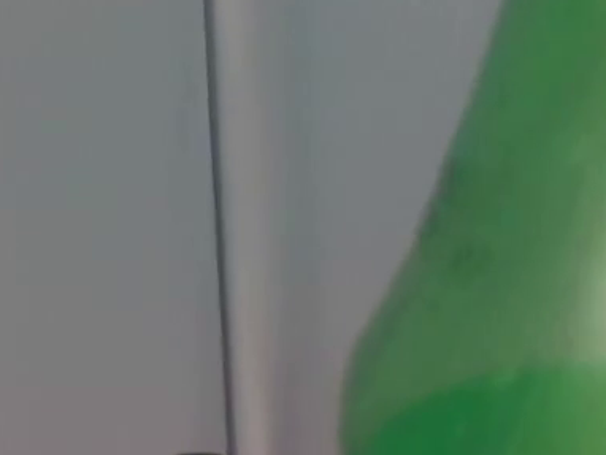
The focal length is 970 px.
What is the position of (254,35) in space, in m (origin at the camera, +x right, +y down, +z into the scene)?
(-0.012, -0.046, 0.236)

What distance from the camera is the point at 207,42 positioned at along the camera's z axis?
229 mm

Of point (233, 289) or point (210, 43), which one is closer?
point (210, 43)

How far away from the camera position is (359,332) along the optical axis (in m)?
0.282

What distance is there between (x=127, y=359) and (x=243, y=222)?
4.5 centimetres

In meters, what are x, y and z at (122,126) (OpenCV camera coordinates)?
(-0.041, -0.023, 0.221)

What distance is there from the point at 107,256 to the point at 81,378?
3.1cm

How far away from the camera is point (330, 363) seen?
278mm

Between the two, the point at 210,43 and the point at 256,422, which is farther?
the point at 256,422

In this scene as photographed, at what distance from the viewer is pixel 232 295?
253 mm

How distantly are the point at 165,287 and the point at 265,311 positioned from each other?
33 millimetres

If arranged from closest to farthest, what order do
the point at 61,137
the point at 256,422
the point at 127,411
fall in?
the point at 61,137, the point at 127,411, the point at 256,422

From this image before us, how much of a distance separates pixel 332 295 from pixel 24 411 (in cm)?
9.1

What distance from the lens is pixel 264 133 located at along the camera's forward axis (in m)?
0.246

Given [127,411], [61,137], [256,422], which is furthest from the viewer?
[256,422]

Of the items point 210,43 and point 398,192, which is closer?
point 210,43

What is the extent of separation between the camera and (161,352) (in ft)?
0.797

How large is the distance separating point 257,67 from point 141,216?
0.047m

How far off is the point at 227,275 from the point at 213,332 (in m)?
0.016

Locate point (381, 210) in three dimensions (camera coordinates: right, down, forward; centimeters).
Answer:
(2.2, -0.5, 27.4)

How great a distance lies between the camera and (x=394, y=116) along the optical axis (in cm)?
26.8

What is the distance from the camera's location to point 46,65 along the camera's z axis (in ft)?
0.678

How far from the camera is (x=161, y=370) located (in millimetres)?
244
